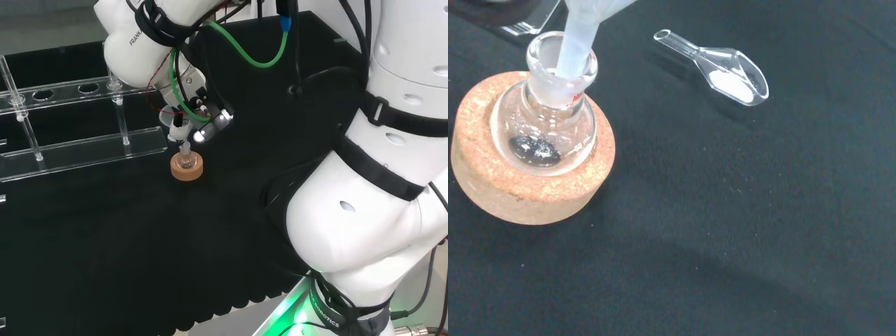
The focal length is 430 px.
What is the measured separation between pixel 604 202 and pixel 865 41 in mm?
453

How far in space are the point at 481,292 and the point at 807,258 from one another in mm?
215

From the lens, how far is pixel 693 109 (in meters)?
0.33

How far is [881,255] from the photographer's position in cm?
35.1

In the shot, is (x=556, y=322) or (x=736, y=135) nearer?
(x=556, y=322)

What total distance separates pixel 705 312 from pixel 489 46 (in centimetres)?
20.5

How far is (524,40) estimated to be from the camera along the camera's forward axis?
27.9 centimetres

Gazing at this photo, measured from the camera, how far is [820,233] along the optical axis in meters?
0.33

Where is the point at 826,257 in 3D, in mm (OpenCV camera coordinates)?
(113, 66, 319)

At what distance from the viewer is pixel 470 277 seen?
0.20m

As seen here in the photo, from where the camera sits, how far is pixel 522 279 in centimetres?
20.7

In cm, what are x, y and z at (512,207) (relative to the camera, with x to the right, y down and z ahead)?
(-7.7, 1.8, 20.4)

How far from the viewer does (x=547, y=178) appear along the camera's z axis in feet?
0.67

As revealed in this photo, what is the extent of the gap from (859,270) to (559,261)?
0.753ft

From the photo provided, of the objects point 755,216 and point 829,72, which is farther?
point 829,72

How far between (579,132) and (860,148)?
0.30 m

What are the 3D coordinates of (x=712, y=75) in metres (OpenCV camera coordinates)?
(0.031, -0.076, 0.348)

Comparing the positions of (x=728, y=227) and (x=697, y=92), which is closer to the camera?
(x=728, y=227)

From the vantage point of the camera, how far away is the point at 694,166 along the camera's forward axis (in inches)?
11.75

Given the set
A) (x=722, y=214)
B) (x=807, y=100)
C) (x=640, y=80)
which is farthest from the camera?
(x=807, y=100)

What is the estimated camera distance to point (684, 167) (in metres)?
0.29

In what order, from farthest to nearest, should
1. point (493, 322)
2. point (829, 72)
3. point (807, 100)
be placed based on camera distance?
1. point (829, 72)
2. point (807, 100)
3. point (493, 322)

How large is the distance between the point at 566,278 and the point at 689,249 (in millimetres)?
78
